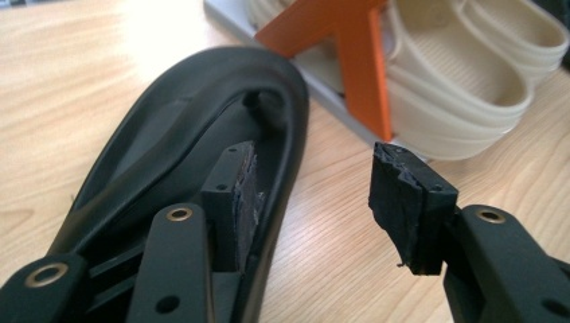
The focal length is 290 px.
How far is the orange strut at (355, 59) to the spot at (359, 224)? 10.8 centimeters.
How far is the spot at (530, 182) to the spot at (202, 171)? 25.4 centimeters.
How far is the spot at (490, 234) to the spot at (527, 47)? 23.2 centimeters.
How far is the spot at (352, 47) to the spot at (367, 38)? 1.3 centimeters.
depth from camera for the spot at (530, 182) 23.2 centimeters.
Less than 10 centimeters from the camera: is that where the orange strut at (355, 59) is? No.
